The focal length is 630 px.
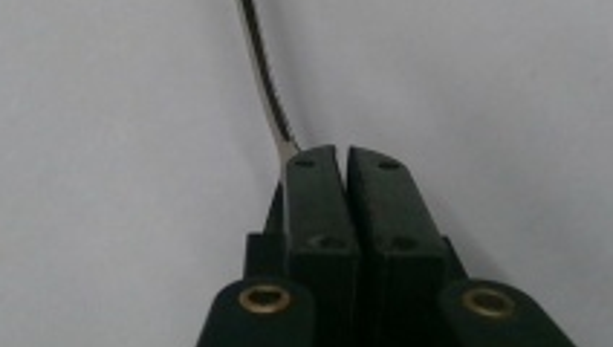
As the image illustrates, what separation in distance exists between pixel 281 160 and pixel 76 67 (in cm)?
5.8

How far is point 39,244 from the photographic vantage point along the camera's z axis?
13.3cm

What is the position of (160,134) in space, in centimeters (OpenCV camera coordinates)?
(-3.3, -0.9, 14.2)

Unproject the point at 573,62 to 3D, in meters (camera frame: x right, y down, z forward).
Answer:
(0.060, -0.025, 0.143)

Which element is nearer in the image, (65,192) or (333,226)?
(333,226)

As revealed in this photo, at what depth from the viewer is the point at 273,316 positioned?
67 millimetres

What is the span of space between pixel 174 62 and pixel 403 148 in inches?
2.28

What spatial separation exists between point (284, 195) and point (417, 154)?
0.175ft

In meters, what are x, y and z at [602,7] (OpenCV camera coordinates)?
(0.069, -0.039, 0.148)

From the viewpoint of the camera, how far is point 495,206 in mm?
131

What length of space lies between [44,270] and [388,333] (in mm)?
85

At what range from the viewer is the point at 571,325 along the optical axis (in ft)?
0.397

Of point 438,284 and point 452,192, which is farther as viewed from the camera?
point 452,192

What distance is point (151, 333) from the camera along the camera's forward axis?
0.409ft

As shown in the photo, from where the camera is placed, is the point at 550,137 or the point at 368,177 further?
the point at 550,137

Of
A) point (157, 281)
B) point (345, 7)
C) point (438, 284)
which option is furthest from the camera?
point (345, 7)

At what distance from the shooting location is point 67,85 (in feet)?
0.487

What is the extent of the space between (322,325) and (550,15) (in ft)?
0.347

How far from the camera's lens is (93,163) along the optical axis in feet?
0.459

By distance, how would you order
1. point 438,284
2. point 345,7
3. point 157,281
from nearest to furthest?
point 438,284, point 157,281, point 345,7

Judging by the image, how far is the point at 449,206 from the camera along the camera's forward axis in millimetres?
131

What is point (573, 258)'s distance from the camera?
0.126 m

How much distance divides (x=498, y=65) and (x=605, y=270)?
0.162ft
